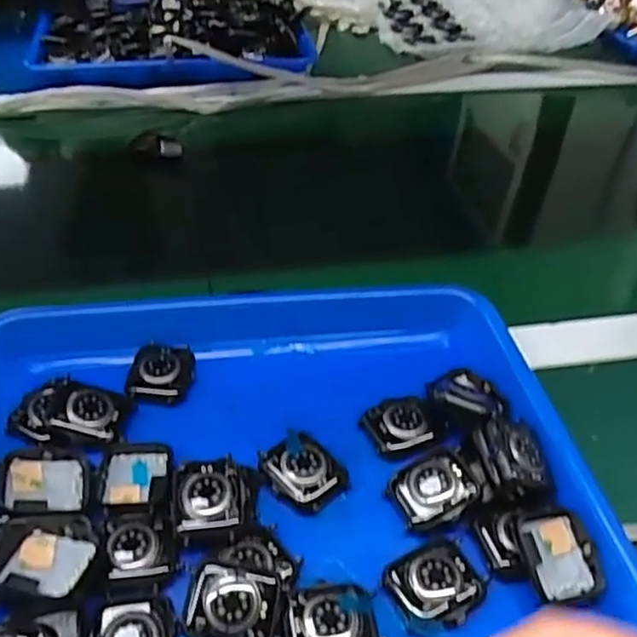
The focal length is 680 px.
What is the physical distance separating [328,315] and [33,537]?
228 millimetres

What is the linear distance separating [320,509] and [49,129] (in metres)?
0.60

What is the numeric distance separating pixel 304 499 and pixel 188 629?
0.08 metres

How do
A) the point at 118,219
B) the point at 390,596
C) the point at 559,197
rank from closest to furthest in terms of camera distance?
the point at 390,596 → the point at 118,219 → the point at 559,197

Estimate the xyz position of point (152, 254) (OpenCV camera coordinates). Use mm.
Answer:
(-306, -119, 1240)

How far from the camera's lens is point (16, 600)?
300 millimetres

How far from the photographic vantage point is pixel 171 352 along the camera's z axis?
413mm

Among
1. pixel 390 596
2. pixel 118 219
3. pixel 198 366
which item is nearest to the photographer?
pixel 390 596

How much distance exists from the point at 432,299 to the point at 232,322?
0.443 ft

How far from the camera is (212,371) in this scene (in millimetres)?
422

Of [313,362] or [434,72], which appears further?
[434,72]

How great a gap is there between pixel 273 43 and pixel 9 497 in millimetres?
623

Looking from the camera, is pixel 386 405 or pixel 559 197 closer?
pixel 386 405

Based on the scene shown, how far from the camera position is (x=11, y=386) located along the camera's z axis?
385 millimetres

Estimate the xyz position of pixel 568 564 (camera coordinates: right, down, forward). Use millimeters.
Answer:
(122, 120, 333)

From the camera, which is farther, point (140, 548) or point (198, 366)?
point (198, 366)

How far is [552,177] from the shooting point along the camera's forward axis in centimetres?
180.1

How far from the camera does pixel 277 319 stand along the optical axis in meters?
0.45

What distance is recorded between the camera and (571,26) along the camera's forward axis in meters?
0.90

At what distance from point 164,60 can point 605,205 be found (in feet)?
4.71

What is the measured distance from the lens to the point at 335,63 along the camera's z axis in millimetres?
898

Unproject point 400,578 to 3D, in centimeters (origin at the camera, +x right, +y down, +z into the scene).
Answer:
(3.9, 12.5, 32.4)

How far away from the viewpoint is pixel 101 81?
0.75 m
